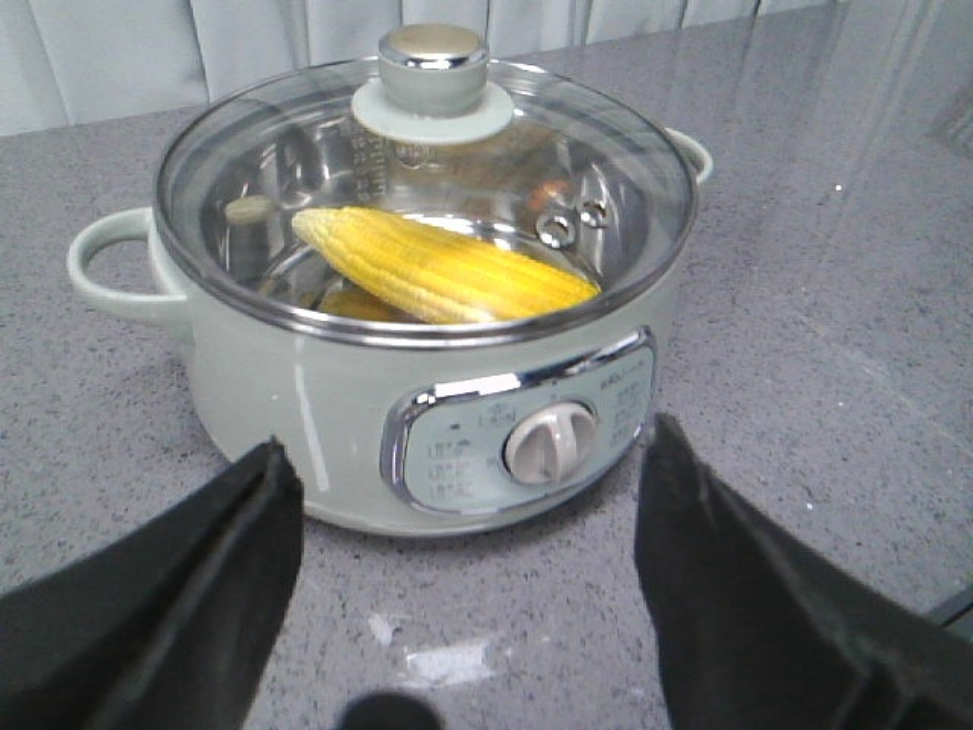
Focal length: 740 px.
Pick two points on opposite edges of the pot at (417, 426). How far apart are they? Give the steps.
Real size ≈ 23.5 cm
Opposite edges: (164, 158), (649, 401)
Size in the image = √((649 − 164)² + (401 − 158)²) = 542 px
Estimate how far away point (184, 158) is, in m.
0.34
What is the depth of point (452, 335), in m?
0.25
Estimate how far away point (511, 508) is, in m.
0.31
